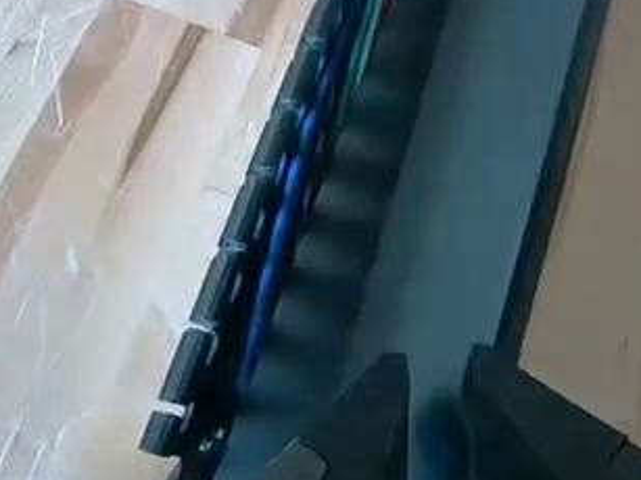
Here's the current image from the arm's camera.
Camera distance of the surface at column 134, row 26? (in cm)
18.2
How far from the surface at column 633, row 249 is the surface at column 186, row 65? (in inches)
4.9
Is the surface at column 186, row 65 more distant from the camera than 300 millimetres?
nope
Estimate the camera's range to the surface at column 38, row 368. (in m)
0.155
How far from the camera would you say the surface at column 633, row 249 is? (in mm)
171
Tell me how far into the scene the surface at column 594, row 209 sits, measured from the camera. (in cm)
17.4
